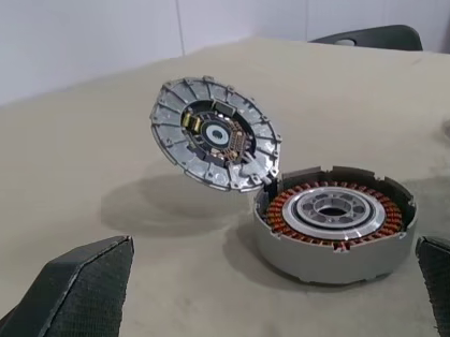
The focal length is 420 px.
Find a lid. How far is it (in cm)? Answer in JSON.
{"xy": [211, 129], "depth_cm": 27.5}
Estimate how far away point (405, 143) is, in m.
0.376
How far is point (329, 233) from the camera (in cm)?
22.2
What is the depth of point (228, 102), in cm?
28.6
